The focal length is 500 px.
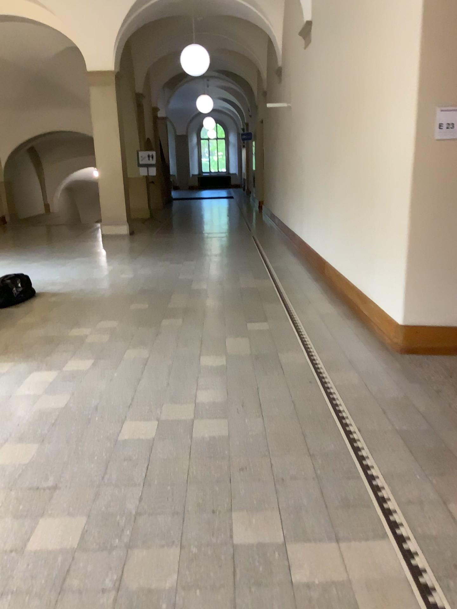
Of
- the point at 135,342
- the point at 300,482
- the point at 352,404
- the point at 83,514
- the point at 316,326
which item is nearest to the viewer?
the point at 83,514

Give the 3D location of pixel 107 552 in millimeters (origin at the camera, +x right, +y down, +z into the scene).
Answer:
(-454, 959, 1904)

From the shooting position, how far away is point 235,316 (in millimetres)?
4750

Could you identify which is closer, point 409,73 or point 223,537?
point 223,537

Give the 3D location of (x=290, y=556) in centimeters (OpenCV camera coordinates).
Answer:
(23, 95, 186)

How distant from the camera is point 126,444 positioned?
264cm

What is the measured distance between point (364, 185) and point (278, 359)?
174 cm

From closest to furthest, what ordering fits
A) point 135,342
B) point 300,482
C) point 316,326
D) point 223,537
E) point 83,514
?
point 223,537
point 83,514
point 300,482
point 135,342
point 316,326

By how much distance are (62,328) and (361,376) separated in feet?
8.73

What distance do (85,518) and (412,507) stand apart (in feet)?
4.45

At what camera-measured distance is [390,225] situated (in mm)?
3943

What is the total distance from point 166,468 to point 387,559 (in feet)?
3.50

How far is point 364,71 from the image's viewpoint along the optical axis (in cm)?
423

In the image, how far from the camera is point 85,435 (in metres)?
2.75

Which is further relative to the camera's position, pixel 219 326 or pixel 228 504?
pixel 219 326

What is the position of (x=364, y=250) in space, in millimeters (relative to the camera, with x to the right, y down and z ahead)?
(1211, -426, 4473)

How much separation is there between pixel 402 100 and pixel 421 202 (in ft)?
2.56

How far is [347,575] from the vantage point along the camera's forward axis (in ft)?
5.81

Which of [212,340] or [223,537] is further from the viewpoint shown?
[212,340]

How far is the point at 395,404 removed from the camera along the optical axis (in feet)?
9.88

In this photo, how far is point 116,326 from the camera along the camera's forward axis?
457 cm

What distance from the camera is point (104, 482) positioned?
2.32 m

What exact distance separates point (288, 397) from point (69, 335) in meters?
2.14
